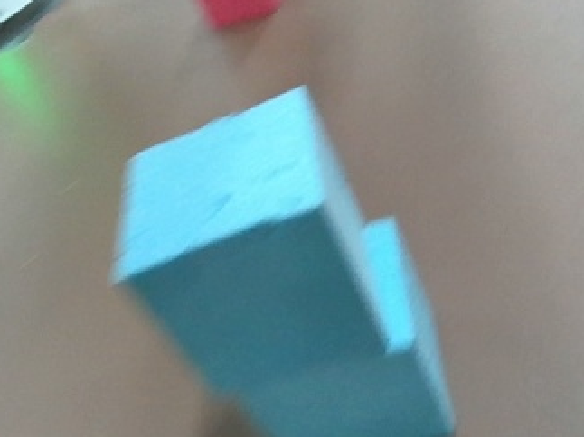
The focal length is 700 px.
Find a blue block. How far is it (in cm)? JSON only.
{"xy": [239, 246], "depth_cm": 17.5}
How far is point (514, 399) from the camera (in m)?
0.253
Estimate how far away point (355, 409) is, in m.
0.230
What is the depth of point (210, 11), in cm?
55.5
